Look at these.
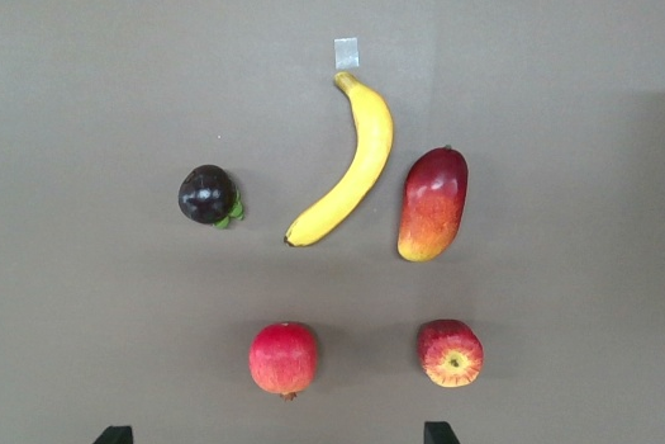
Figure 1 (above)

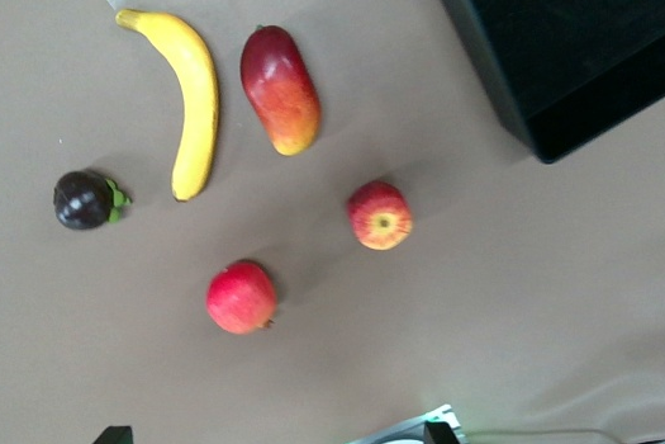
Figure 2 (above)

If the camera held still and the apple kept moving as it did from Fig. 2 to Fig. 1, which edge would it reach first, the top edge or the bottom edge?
the bottom edge
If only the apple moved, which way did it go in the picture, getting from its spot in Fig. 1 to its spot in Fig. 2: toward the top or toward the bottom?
toward the top
